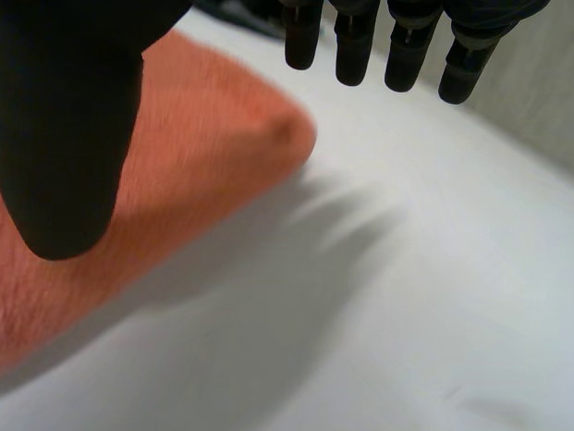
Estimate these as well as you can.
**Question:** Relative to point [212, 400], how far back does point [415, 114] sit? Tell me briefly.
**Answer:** 326mm, approximately.

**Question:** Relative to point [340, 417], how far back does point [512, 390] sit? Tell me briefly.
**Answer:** 40mm, approximately.

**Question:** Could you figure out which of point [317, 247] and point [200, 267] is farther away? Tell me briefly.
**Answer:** Point [317, 247], by depth.

